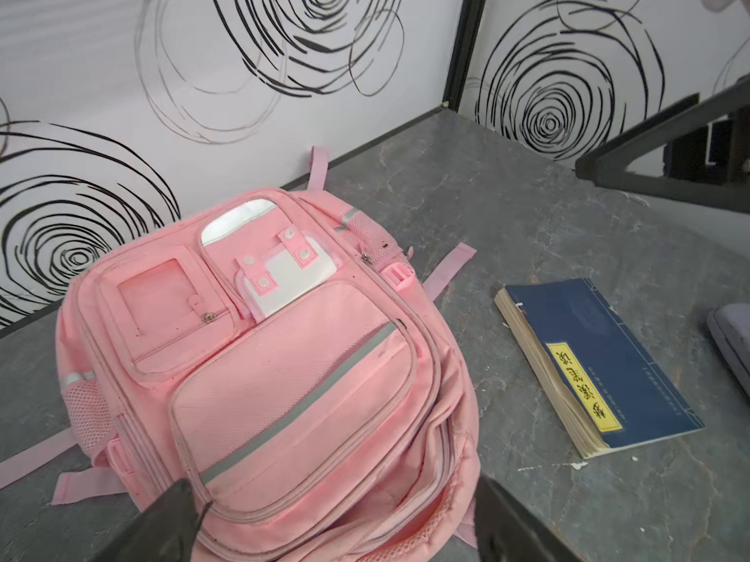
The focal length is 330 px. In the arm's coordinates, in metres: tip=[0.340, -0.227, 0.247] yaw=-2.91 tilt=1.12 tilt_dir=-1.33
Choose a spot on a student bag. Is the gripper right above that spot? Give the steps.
Student bag: pixel (275, 371)
Spot straight below the gripper: (338, 542)
Gap right in the image ≈ -0.058 m
Gap up in the image ≈ 0.128 m
Image right, in the arm's axes = (cos(yaw), sin(yaw)) = (cos(-2.91), sin(-2.91)) = (-0.973, -0.230)
Image up, in the arm's axes = (-sin(yaw), cos(yaw)) = (0.230, -0.973)
Move = gap right * image right + gap up * image up = -0.058 * (-0.973, -0.230) + 0.128 * (0.230, -0.973) = (0.086, -0.111) m
Target = tip + move = (0.340, -0.227) + (0.086, -0.111) = (0.426, -0.338) m
Distance to move = sqrt(0.086^2 + (-0.111)^2) = 0.140 m
Lined up (within 0.02 m)? 0.140 >= 0.02, so no
